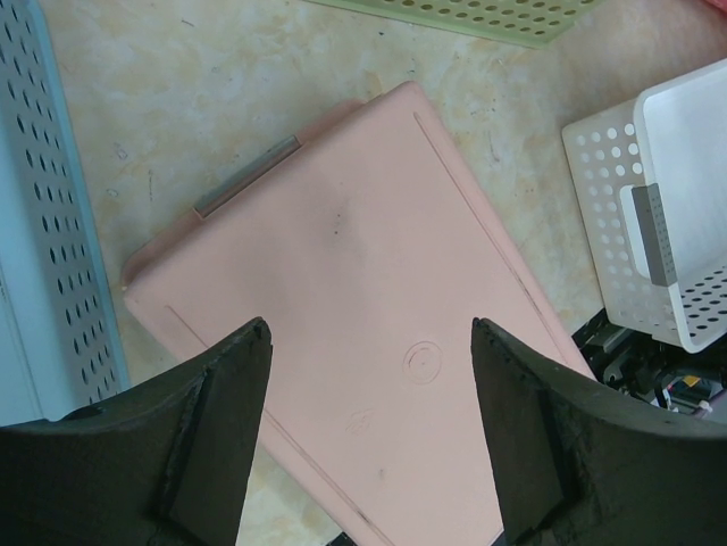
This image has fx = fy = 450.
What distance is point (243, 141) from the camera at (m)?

0.292 meters

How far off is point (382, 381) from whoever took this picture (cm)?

24.9 centimeters

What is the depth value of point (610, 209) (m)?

0.367 meters

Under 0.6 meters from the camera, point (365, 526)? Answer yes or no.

yes

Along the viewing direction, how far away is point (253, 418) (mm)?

128 millimeters

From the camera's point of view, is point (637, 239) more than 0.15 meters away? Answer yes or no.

yes

